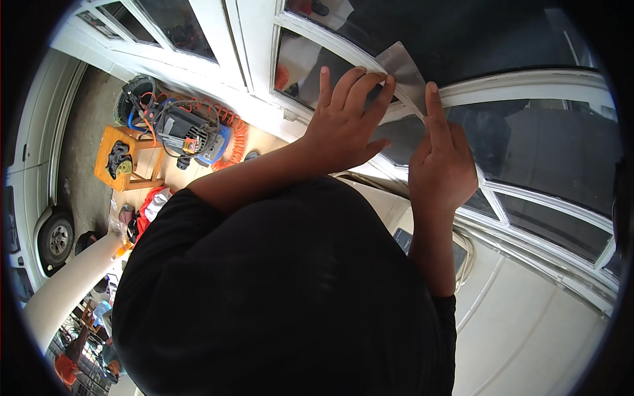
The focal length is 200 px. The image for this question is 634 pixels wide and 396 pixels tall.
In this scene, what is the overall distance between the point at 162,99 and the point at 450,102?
1.557m

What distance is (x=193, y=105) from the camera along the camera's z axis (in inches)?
32.05

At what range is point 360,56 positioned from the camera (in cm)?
19.7

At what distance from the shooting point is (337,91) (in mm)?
222

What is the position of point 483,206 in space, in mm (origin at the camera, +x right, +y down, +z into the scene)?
(551, 1, 515)

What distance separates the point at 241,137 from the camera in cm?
114.1

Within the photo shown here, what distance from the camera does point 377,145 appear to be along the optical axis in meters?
0.279

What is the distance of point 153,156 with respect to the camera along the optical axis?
1005mm

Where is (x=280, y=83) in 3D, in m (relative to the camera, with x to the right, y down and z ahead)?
(-0.227, -0.743, 1.060)

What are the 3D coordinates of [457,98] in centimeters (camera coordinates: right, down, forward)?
(15.7, -12.1, 16.6)

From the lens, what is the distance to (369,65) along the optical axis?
8.06 inches

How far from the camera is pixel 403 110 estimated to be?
263mm

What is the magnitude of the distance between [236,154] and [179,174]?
16.38 inches

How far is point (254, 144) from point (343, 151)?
1069 mm

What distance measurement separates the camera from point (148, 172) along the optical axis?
1.001m

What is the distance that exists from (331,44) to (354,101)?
0.267 feet

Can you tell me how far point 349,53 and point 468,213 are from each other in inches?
24.99
